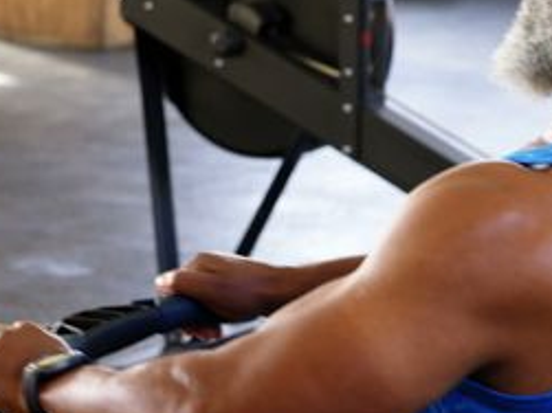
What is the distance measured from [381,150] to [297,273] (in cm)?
200

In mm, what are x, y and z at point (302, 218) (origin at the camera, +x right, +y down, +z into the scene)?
(68, 31, 5730)

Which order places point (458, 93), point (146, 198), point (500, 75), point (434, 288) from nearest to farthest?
point (434, 288)
point (500, 75)
point (146, 198)
point (458, 93)

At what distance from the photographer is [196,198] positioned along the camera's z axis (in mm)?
5904

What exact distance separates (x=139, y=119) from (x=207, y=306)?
16.0 feet

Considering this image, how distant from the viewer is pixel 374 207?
589 cm

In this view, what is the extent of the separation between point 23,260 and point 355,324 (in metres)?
3.61

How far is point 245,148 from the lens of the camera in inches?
178

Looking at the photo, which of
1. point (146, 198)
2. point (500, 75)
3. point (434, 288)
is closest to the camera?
point (434, 288)

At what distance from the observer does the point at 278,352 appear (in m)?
1.68

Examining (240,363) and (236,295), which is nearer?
(240,363)

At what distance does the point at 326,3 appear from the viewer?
426 centimetres

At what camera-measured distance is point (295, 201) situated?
19.5 ft

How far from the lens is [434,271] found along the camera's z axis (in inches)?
64.0

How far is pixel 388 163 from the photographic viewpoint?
4179 mm

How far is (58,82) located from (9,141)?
3.56ft

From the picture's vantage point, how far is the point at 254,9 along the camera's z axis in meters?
4.27

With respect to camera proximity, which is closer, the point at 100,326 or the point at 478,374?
the point at 478,374

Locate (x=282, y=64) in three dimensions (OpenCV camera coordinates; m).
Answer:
(0.01, -0.27, 4.23)

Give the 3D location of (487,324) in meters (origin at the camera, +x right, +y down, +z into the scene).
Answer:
(0.16, 0.09, 1.64)

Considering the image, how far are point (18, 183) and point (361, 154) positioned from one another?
79.9 inches

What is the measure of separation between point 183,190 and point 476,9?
12.5 ft

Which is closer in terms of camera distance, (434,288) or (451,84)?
(434,288)
